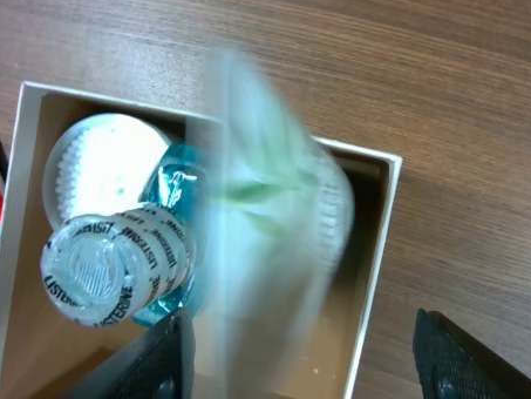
need the TCP aimed at the box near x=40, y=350, camera frame up or down? Answer in JSON.
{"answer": "down"}
Horizontal alignment with the box requires moving which way, left or right? Answer in JSON.
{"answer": "left"}
How far forward, along the gripper's axis, is the box from the tips of the jaws (centimeters)? Answer in JSON.
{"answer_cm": 9.2}
